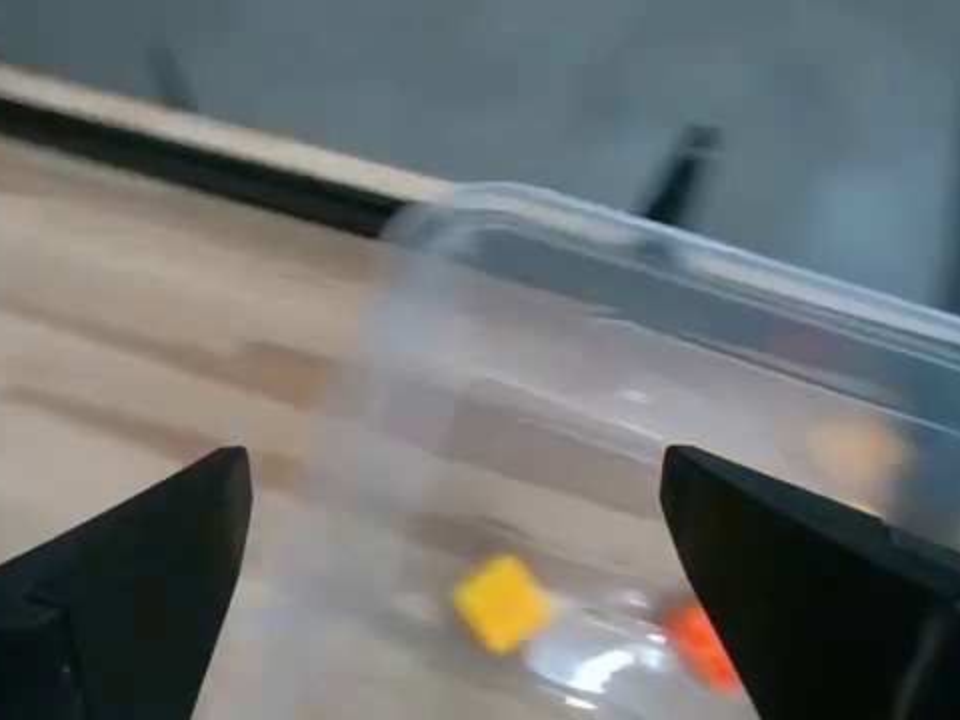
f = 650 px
1. Can you tell how far the small yellow cube is from the camera? [inches]
approximately 10.7in
2. Could you tell me whether the small yellow cube would fit into a gap 0.9in wide?
no
